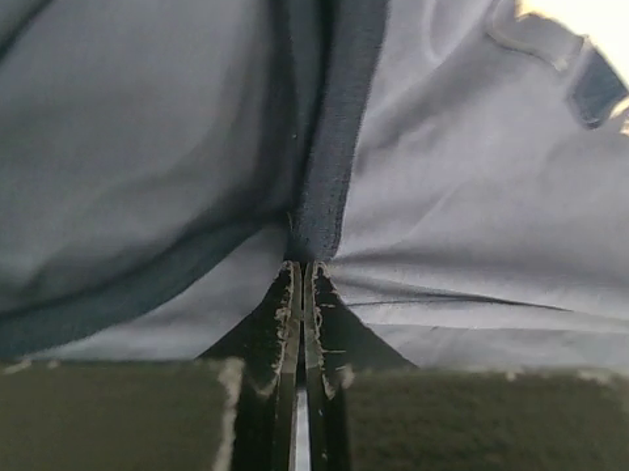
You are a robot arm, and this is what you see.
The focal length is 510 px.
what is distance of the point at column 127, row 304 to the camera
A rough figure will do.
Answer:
Maybe 16 centimetres.
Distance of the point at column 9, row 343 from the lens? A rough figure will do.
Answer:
Looks like 14 centimetres.
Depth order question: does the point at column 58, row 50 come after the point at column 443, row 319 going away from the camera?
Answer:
no
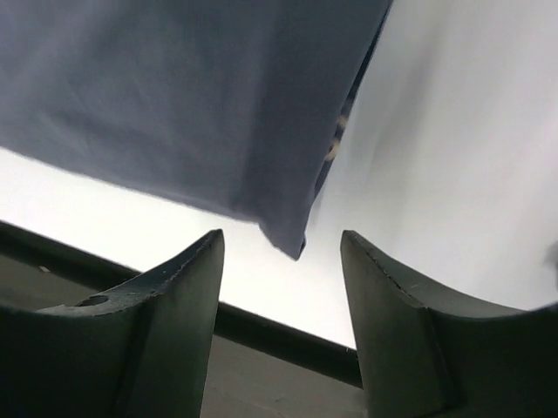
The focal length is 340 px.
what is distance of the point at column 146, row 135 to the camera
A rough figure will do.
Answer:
Maybe 18 centimetres.
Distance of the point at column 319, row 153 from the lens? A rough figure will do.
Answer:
Looks like 16 centimetres.
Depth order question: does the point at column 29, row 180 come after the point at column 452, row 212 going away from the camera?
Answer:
yes
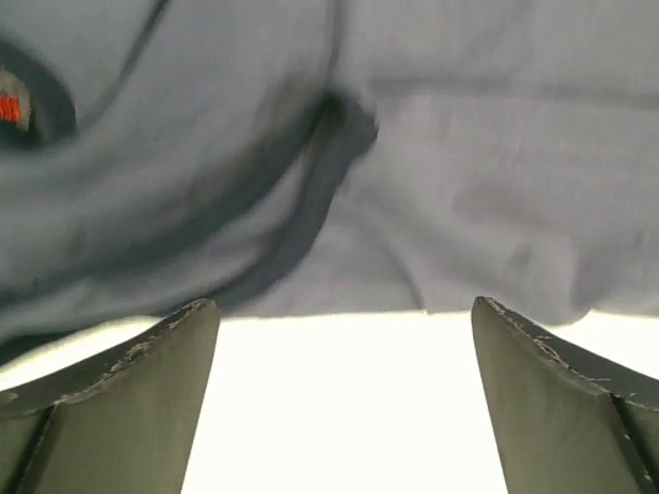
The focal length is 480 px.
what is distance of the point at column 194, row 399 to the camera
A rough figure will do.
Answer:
Maybe 13 centimetres.
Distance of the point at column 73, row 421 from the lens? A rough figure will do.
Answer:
Looks like 7 centimetres.
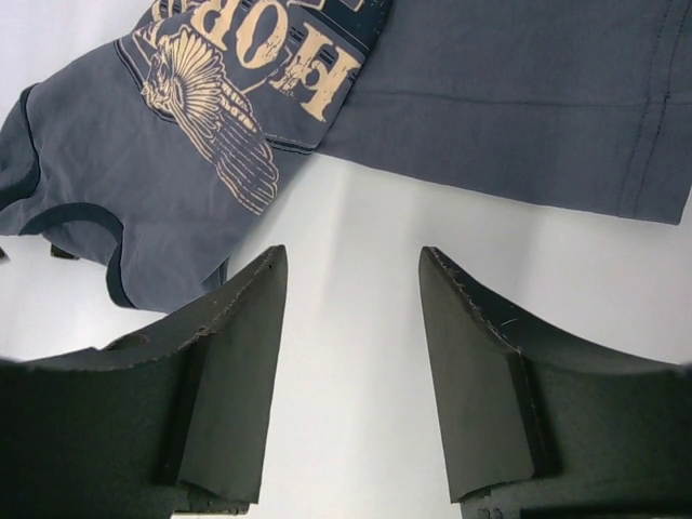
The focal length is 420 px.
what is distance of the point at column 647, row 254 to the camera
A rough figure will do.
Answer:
Maybe 19 centimetres.
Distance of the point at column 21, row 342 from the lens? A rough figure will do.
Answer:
Looks like 40 centimetres.
